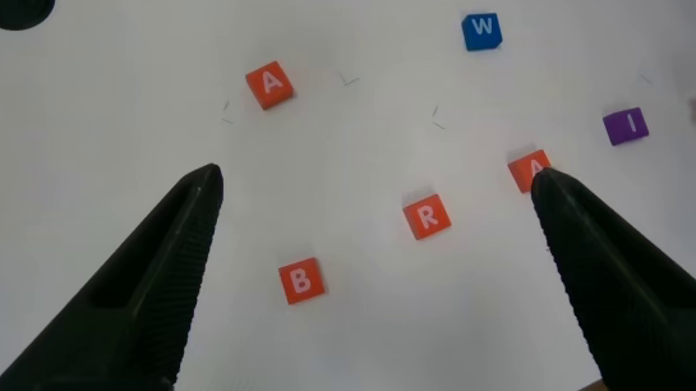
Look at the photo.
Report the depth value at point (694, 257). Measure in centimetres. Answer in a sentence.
Point (694, 257) sits 39.1 centimetres from the camera.
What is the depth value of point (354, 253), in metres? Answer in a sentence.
Point (354, 253) appears at a camera distance of 0.343 metres.
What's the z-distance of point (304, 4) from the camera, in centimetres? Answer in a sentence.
Looking through the camera, point (304, 4) is about 37.4 centimetres away.
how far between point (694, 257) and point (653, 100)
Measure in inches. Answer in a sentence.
The distance from point (694, 257) to point (653, 100) is 6.2 inches.
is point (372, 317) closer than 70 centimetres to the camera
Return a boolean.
true
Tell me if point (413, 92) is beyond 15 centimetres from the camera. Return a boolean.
true
